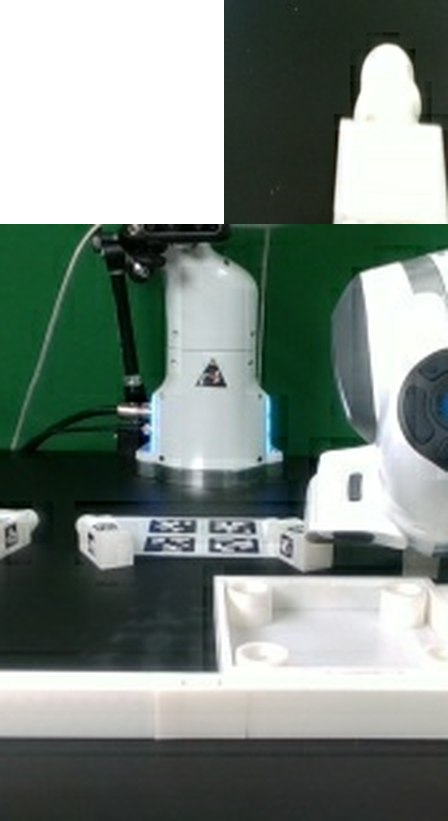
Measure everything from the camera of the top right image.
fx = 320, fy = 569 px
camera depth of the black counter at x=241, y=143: 0.133 meters
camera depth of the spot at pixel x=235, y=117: 0.138 meters
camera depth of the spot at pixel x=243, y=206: 0.121 meters
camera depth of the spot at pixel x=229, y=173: 0.127 meters
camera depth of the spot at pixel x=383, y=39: 0.152 meters
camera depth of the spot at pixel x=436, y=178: 0.085 meters
